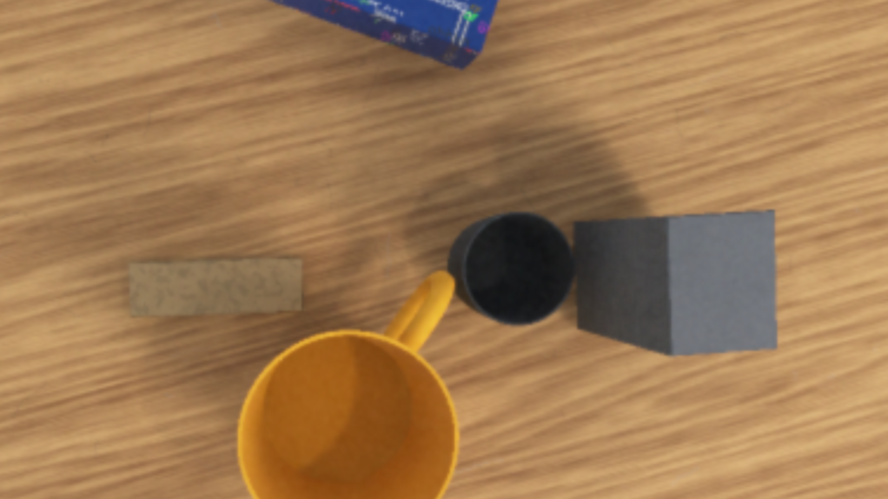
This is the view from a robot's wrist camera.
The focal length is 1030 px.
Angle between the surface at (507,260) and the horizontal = 0°
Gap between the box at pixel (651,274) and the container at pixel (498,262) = 15 millimeters
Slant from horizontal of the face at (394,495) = 85°
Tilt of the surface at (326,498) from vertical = 5°
